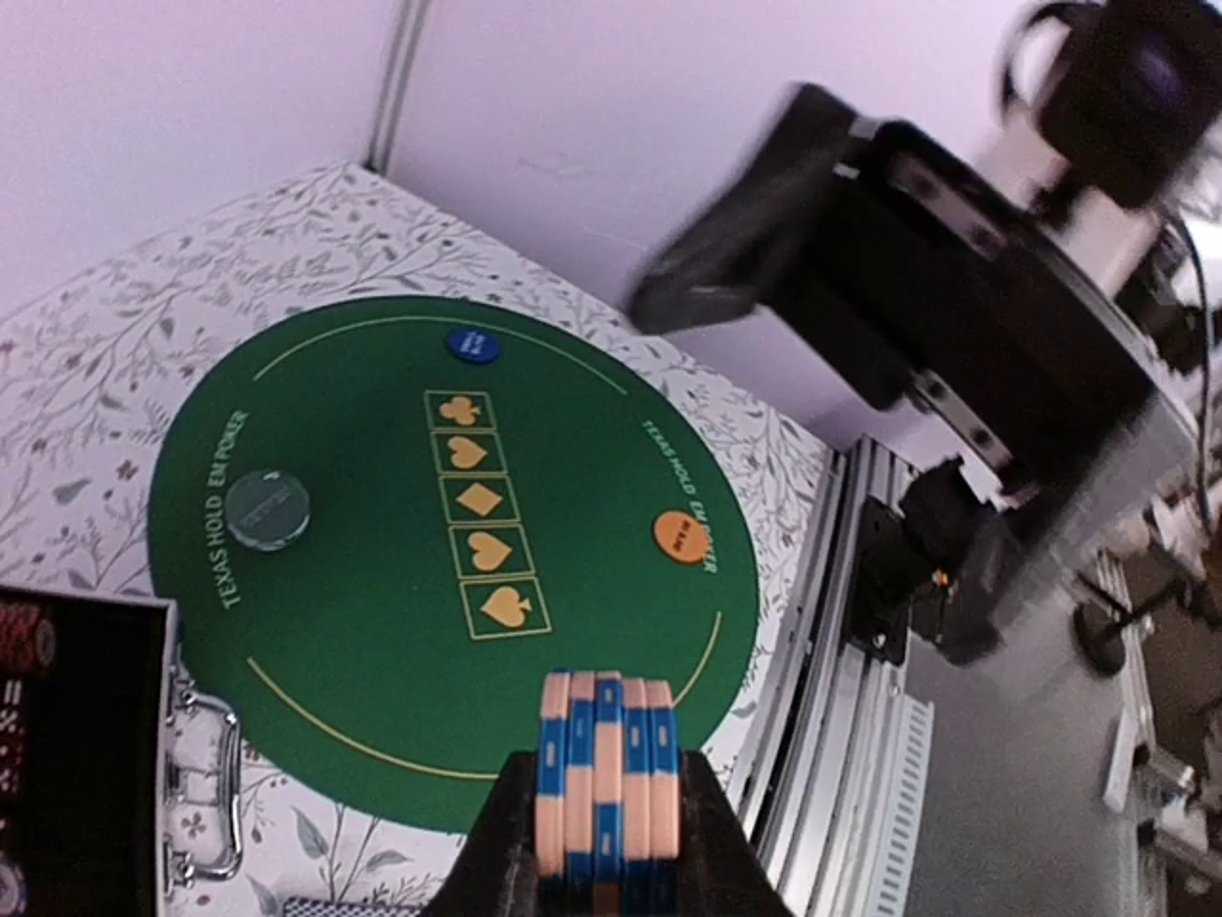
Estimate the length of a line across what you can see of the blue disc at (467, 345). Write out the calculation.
True size ≈ 4.9 cm
Edges: (447, 345), (499, 345)
Apparent size = 499 − 447 = 52 px
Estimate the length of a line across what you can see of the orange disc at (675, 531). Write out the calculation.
True size ≈ 5.0 cm
Edges: (660, 516), (703, 559)
Apparent size = √((703 − 660)² + (559 − 516)²) = 61 px
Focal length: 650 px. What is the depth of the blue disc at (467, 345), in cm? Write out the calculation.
Depth = focal length × true size ÷ apparent size = 650 × 4.9 ÷ 52 = 61.3 cm
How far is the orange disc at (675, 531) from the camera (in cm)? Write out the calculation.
Depth = focal length × true size ÷ apparent size = 650 × 5.0 ÷ 61 = 53.3 cm
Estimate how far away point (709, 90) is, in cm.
59.6
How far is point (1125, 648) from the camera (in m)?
0.697
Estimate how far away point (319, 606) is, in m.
0.376
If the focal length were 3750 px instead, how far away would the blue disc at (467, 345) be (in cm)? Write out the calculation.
Depth = focal length × true size ÷ apparent size = 3750 × 4.9 ÷ 52 = 353.4 cm
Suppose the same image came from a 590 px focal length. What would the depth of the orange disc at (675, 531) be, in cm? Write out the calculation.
Depth = focal length × true size ÷ apparent size = 590 × 5.0 ÷ 61 = 48.4 cm
